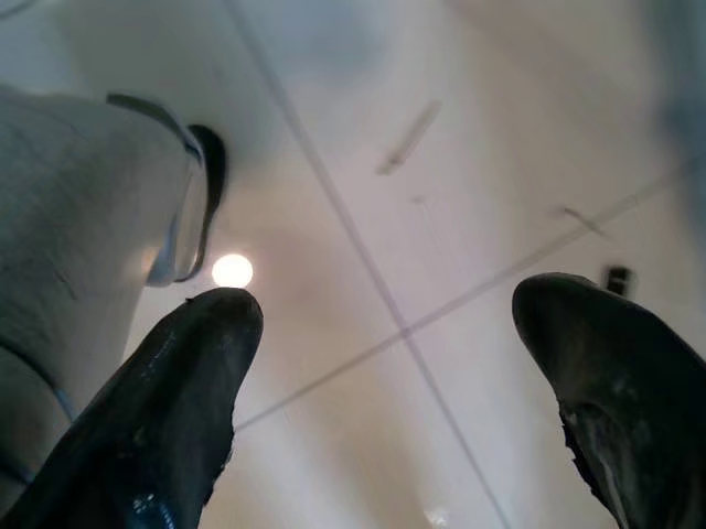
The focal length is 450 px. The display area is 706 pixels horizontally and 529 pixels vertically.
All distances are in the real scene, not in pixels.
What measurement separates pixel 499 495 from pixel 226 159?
0.745m

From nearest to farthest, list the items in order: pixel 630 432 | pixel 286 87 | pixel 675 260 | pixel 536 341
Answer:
pixel 630 432, pixel 536 341, pixel 286 87, pixel 675 260

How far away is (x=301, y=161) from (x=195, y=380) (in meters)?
0.556

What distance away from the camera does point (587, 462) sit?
76 mm

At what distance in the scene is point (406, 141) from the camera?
2.066ft

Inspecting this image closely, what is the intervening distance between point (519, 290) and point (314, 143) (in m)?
0.532

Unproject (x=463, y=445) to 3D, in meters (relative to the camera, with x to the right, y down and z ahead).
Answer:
(0.193, 0.325, 0.773)

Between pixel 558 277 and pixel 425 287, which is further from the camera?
pixel 425 287

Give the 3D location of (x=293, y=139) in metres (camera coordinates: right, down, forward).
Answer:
(-0.079, -0.160, 0.593)

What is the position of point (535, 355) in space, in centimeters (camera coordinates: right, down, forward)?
(3.9, 2.1, 9.6)

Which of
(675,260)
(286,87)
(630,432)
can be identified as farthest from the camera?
(675,260)

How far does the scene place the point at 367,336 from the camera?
2.241 ft

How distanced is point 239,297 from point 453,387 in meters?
0.695

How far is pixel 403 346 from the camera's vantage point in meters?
0.707

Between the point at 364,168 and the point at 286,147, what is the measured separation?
11.2 cm

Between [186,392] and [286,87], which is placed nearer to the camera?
[186,392]

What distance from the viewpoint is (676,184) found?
85.7 cm

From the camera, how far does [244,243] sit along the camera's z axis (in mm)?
606

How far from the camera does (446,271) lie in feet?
2.227

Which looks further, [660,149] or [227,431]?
[660,149]

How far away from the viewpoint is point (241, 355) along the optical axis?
8.9 cm

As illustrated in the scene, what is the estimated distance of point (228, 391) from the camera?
0.083 m

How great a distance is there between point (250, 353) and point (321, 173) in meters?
0.533
